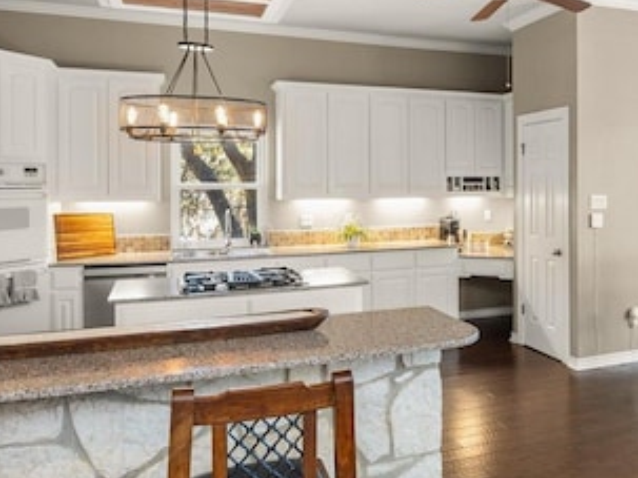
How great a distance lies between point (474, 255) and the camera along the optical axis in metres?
6.13

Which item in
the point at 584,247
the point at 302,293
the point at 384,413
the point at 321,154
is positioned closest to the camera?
the point at 384,413

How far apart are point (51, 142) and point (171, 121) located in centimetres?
229

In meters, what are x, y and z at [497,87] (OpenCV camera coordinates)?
(1.91, -1.62, 6.70)

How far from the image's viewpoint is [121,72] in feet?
18.5

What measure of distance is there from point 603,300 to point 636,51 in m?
2.00

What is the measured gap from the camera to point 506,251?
6166 mm

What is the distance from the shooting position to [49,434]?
72.3 inches

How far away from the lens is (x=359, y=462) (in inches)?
78.2

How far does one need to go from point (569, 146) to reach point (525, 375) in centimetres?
179

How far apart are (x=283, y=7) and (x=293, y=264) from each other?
2.18 meters

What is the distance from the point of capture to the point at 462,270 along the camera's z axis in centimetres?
619

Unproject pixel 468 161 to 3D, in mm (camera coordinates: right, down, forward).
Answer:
(1486, -770, 6292)

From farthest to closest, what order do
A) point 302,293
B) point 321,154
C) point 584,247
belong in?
point 321,154
point 584,247
point 302,293

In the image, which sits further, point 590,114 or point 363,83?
point 363,83

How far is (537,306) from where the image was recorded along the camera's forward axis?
539 cm

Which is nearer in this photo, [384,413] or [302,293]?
[384,413]

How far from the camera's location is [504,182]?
6402 millimetres

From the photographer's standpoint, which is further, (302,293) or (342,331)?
(302,293)

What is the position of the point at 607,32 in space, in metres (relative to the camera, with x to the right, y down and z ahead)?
(2.23, -1.60, 4.70)

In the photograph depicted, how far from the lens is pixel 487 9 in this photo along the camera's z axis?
12.4 ft

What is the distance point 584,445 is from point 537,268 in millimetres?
2165

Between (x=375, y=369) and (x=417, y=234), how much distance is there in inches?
183
